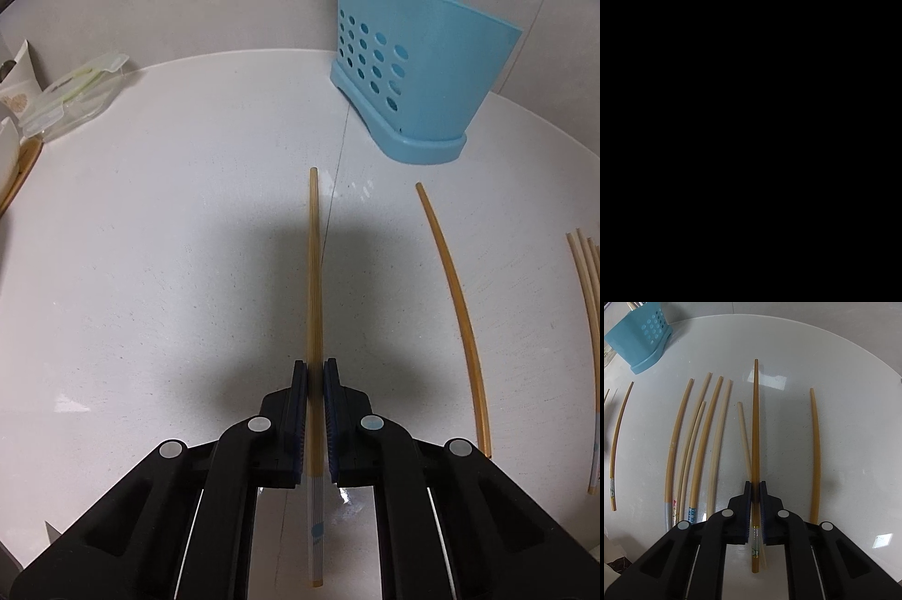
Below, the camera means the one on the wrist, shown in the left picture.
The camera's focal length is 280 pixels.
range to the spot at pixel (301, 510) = 12.2 centimeters
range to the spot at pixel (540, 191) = 18.2 centimeters
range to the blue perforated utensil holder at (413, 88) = 12.9 centimeters
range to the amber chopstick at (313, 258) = 16.4 centimeters
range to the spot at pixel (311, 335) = 14.9 centimeters
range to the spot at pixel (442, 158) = 18.2 centimeters
